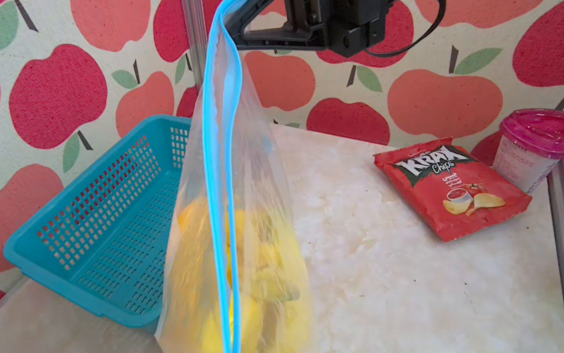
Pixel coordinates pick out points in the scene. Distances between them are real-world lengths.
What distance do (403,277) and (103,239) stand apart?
47.2 cm

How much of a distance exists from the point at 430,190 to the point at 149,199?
1.595 feet

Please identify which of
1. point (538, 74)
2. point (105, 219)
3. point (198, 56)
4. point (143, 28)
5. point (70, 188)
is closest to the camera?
point (70, 188)

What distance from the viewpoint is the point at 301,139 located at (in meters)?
0.753

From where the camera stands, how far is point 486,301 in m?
0.475

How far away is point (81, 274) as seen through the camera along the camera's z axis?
480 mm

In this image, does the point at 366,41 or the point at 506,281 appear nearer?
the point at 366,41

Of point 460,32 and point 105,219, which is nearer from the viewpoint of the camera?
point 105,219

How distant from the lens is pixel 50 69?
1.666 feet

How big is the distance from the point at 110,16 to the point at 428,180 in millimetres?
619

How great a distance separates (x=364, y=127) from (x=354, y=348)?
0.489 metres

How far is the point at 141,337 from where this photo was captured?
41.7 cm

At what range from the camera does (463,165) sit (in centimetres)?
62.0

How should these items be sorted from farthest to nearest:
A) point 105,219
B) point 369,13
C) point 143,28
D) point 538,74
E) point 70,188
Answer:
1. point 143,28
2. point 538,74
3. point 105,219
4. point 70,188
5. point 369,13

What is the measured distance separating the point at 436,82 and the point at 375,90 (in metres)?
0.108

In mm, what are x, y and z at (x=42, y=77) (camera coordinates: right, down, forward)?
(-382, -147, 496)

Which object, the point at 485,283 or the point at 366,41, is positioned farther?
the point at 485,283

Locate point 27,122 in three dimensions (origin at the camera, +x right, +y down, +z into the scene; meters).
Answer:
(-0.402, -0.081, 0.483)

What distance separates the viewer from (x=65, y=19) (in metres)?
0.519

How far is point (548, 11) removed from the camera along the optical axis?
0.585 meters

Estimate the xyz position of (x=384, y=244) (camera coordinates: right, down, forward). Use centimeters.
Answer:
(15.1, 10.0, 54.3)

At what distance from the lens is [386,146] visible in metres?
0.737

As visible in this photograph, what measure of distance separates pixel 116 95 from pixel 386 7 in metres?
0.562
